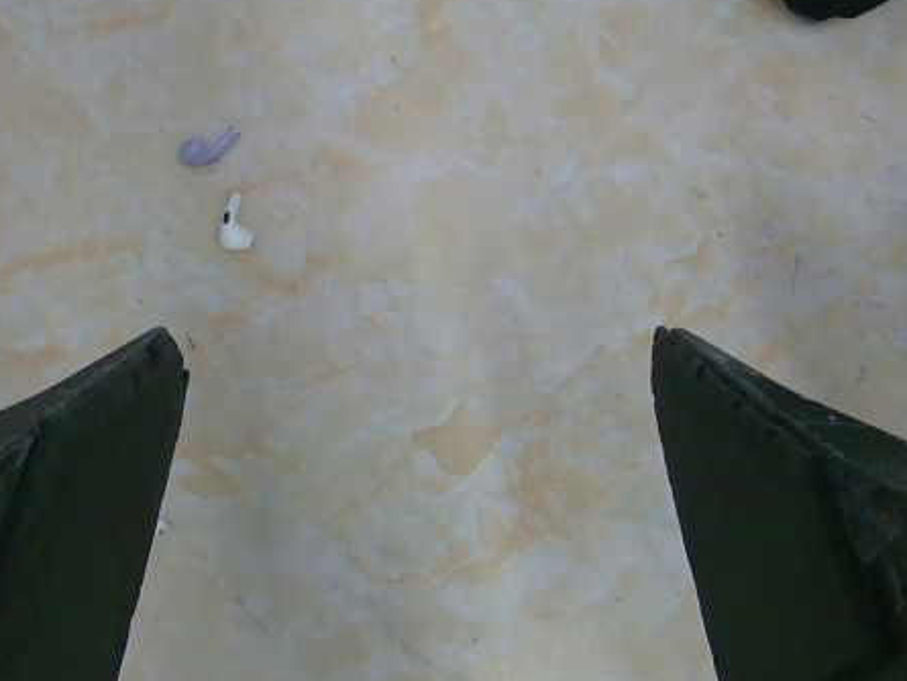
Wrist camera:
[request] How far must the end effector move forward until its tips are level with the pale white earbud near x=233, y=237 in cm?
[reply] 17.4 centimetres
[request] how far left-right is the pale white earbud near x=233, y=237 relative to the hand
(Unit: cm)
[reply] left: 9.2 centimetres
